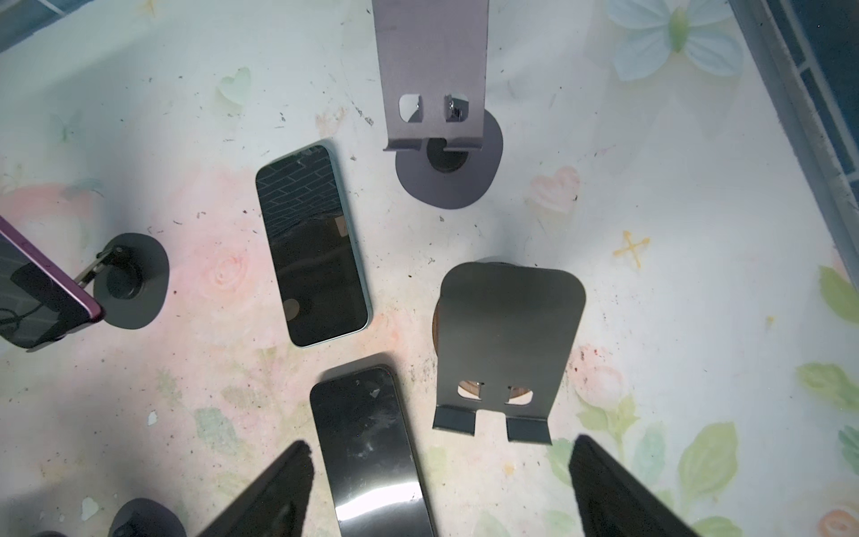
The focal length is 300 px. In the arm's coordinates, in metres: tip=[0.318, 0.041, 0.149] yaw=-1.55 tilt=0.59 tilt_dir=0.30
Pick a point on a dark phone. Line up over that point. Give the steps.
Dark phone: at (308, 228)
Spot straight below the gripper: (460, 387)
Error right in the picture ≈ -0.127 m
Error up in the picture ≈ 0.106 m
Picture right, in the arm's axes = (cos(yaw), sin(yaw)) = (cos(-1.55), sin(-1.55)) = (0.021, -1.000)
Picture up, in the arm's axes = (-sin(yaw), cos(yaw)) = (1.000, 0.021)
Move = error right * picture right + error up * picture up = -0.127 * (0.021, -1.000) + 0.106 * (1.000, 0.021) = (0.103, 0.129) m
Target = tip + move = (0.318, 0.041) + (0.103, 0.129) = (0.421, 0.170) m
Length of the move = sqrt(0.103^2 + 0.129^2) = 0.165 m
Lined up before the move (within 0.02 m)? 0.165 >= 0.02, so no
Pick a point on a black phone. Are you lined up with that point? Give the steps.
Black phone: at (377, 491)
Spot straight below the gripper: (460, 387)
Error right in the picture ≈ -0.069 m
Error up in the picture ≈ -0.084 m
Picture right, in the arm's axes = (cos(yaw), sin(yaw)) = (cos(-1.55), sin(-1.55)) = (0.021, -1.000)
Picture up, in the arm's axes = (-sin(yaw), cos(yaw)) = (1.000, 0.021)
Move = error right * picture right + error up * picture up = -0.069 * (0.021, -1.000) + (-0.084) * (1.000, 0.021) = (-0.085, 0.067) m
Target = tip + move = (0.318, 0.041) + (-0.085, 0.067) = (0.233, 0.108) m
Length of the move = sqrt((-0.085)^2 + 0.067^2) = 0.108 m
Lined up (within 0.02 m)? 0.108 >= 0.02, so no
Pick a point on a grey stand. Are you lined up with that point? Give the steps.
Grey stand: at (511, 310)
Spot straight below the gripper: (460, 387)
Error right in the picture ≈ 0.029 m
Error up in the picture ≈ 0.041 m
Picture right, in the arm's axes = (cos(yaw), sin(yaw)) = (cos(-1.55), sin(-1.55)) = (0.021, -1.000)
Picture up, in the arm's axes = (-sin(yaw), cos(yaw)) = (1.000, 0.021)
Move = error right * picture right + error up * picture up = 0.029 * (0.021, -1.000) + 0.041 * (1.000, 0.021) = (0.042, -0.028) m
Target = tip + move = (0.318, 0.041) + (0.042, -0.028) = (0.360, 0.013) m
Length of the move = sqrt(0.042^2 + (-0.028)^2) = 0.050 m
Lined up (within 0.02 m)? 0.050 >= 0.02, so no
